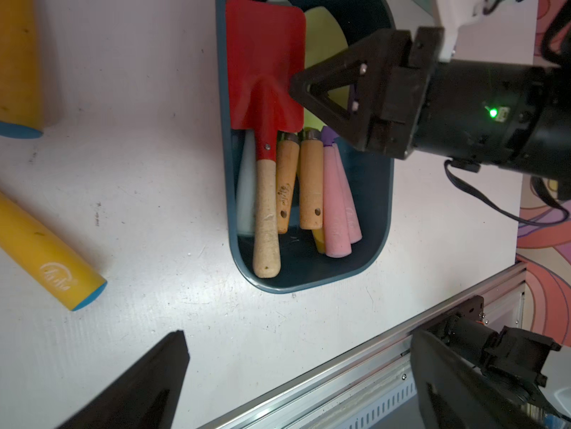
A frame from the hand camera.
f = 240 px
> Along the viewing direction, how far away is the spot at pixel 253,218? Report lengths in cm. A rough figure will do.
21 centimeters
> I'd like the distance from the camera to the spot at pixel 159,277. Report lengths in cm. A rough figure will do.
22 centimeters
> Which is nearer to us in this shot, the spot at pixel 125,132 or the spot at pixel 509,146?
The spot at pixel 509,146
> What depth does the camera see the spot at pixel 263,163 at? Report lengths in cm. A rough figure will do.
20 centimeters
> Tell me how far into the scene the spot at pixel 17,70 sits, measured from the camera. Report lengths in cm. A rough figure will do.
15 centimeters
